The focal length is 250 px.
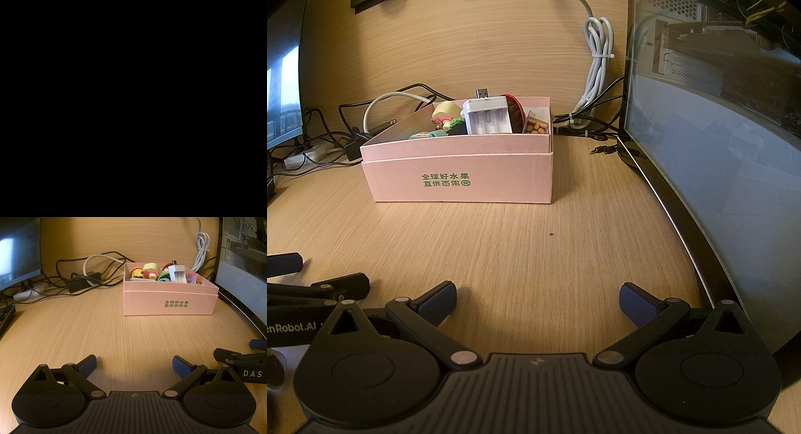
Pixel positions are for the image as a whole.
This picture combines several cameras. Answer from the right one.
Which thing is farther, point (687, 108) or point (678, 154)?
point (678, 154)

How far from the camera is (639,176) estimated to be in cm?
28.2

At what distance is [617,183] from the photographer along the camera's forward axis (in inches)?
10.46

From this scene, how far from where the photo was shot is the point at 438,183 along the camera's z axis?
0.703 ft

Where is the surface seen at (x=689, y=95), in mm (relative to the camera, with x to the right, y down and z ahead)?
(121, -107, 152)

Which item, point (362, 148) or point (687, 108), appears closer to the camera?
point (687, 108)

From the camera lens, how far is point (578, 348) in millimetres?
127

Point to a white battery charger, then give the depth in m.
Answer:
(487, 115), 0.238 m

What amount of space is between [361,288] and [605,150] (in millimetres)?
336

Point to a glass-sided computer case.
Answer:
(717, 140)

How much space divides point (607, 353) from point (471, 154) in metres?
0.179

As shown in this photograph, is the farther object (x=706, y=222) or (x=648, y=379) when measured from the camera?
(x=706, y=222)

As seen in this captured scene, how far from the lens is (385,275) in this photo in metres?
0.163

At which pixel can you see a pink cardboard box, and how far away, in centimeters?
[460,174], 20.7 centimeters

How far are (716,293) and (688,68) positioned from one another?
174 mm

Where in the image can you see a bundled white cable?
(597, 67)

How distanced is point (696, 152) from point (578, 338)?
155 mm

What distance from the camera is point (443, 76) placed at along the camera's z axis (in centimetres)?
35.0

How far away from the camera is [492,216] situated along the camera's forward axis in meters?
0.217

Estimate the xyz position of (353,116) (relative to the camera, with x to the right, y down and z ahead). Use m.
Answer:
(-0.397, -0.240, 0.384)

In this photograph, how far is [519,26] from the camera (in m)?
0.296
